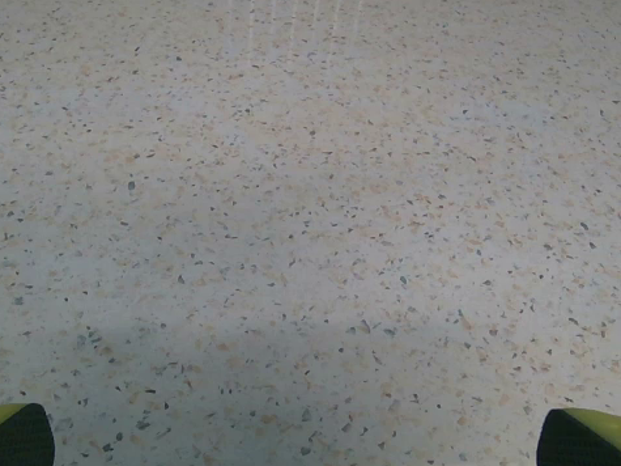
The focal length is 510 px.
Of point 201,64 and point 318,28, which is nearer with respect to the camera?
point 201,64

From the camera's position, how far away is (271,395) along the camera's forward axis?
173 mm

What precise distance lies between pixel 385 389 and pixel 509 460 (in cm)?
4.6

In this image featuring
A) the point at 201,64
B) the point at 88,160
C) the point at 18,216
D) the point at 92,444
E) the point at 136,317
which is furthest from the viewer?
the point at 201,64

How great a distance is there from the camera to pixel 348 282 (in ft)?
0.683

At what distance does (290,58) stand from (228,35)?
0.045 metres

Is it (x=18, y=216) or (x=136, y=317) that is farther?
(x=18, y=216)

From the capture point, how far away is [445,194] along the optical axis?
248 mm

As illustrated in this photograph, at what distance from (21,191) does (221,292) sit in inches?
4.10

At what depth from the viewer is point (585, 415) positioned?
8.5 cm

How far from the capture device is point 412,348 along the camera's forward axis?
19.2 cm

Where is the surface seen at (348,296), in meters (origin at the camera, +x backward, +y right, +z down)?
(-0.204, 0.015, 0.025)

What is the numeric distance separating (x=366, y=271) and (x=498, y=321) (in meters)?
0.056

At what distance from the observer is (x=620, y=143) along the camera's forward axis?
0.293 meters

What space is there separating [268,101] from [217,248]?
0.106 meters

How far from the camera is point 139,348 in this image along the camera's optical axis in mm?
178

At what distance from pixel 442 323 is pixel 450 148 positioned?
4.31 inches

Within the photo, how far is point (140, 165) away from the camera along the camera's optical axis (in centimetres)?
23.8

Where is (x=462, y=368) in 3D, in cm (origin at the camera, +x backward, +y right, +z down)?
(-18.9, 5.6, 5.0)

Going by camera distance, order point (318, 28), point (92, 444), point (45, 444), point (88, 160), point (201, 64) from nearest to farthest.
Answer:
point (45, 444) < point (92, 444) < point (88, 160) < point (201, 64) < point (318, 28)

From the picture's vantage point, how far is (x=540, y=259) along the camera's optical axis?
0.749 feet

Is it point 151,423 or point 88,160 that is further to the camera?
point 88,160

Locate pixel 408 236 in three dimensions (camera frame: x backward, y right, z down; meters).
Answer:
(-0.228, 0.043, 0.002)
